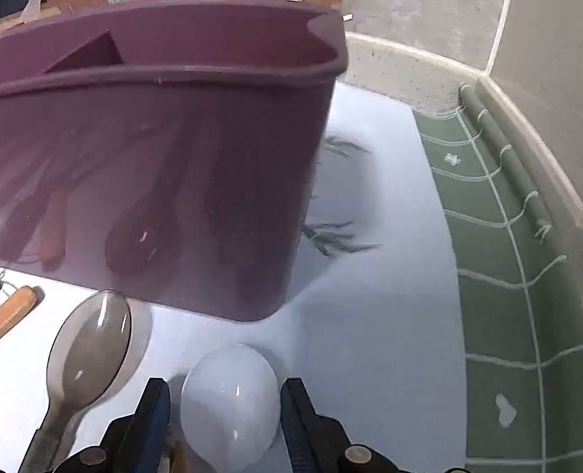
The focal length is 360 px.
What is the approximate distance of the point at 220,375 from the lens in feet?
0.367

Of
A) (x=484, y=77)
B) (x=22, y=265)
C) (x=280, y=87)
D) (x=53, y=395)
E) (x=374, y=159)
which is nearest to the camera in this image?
(x=280, y=87)

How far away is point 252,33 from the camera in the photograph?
0.398 ft

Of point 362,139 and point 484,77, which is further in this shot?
point 484,77

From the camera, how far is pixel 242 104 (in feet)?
0.223

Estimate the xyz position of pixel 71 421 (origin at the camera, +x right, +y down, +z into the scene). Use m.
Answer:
(-0.080, 0.067, 0.099)

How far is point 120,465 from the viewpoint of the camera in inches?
2.42

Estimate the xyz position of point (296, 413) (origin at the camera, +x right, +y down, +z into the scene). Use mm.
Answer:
(3, 52, 95)

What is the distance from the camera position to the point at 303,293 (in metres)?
0.156

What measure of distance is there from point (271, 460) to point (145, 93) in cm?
11.8

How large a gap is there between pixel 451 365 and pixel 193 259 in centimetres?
11.9

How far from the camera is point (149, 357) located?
125mm

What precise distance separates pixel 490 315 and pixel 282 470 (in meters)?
0.129

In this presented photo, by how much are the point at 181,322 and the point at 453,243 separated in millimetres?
154

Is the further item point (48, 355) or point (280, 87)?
point (48, 355)

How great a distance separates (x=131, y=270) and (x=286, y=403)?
0.074m

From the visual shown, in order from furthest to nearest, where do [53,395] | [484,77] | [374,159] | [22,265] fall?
[484,77] > [374,159] > [22,265] > [53,395]

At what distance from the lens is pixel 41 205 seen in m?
0.099

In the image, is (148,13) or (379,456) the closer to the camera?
(379,456)

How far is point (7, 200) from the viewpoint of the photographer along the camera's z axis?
0.323 feet

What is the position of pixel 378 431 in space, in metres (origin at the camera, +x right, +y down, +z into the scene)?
(0.036, 0.071, 0.117)

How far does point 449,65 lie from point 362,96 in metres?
0.097

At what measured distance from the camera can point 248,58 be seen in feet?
0.421
